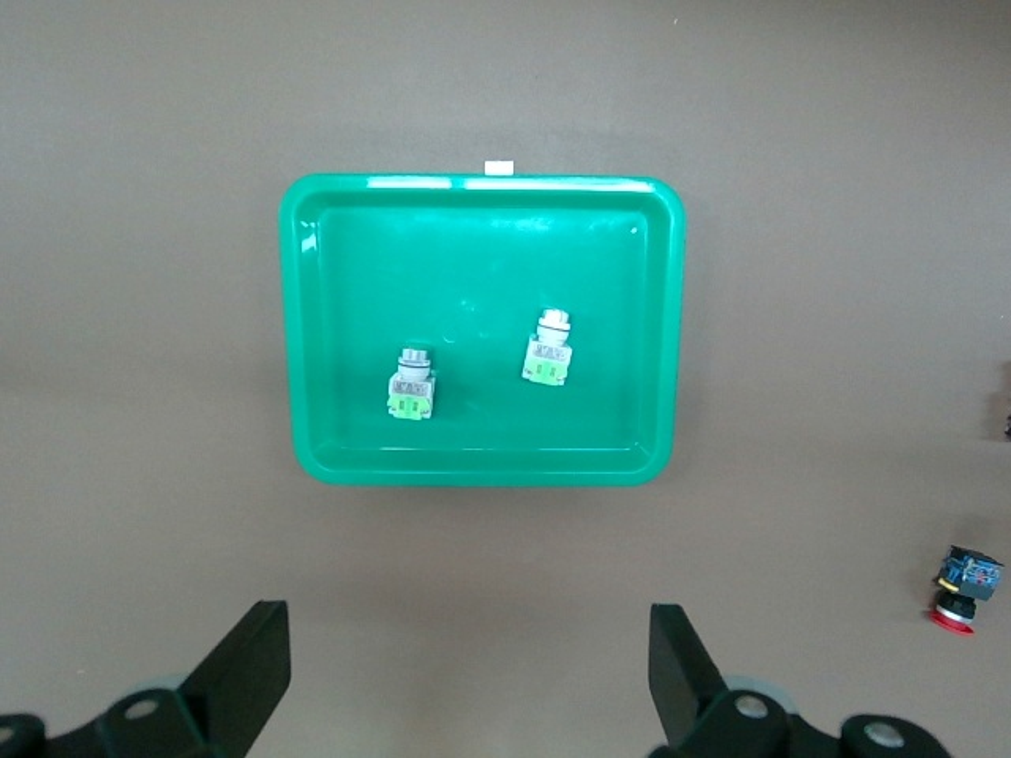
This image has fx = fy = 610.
the shallow green plastic tray est. width (centimeters): 33.0
the shallow green plastic tray z-depth (centimeters): 53.2
